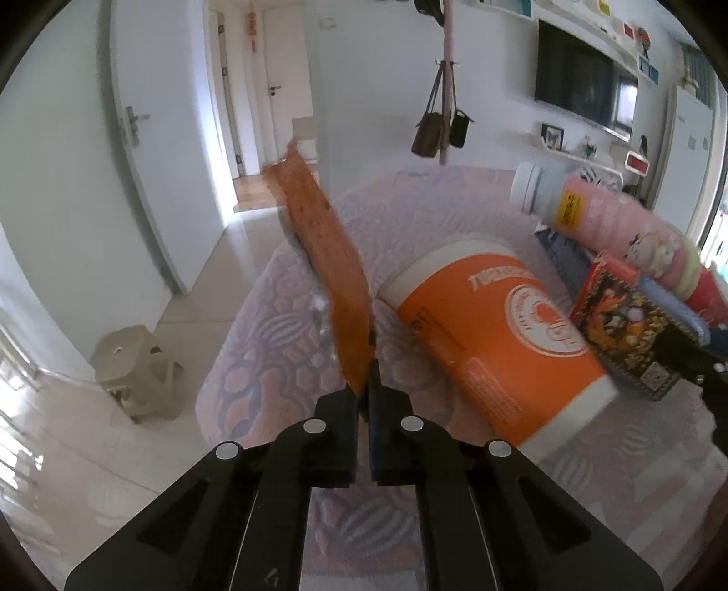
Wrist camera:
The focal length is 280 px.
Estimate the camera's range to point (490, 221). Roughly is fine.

About 25 cm

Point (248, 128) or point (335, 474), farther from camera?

Point (248, 128)

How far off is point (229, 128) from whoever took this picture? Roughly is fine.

About 227 cm

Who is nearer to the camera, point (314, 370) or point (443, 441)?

Point (443, 441)

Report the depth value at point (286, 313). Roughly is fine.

About 18 cm

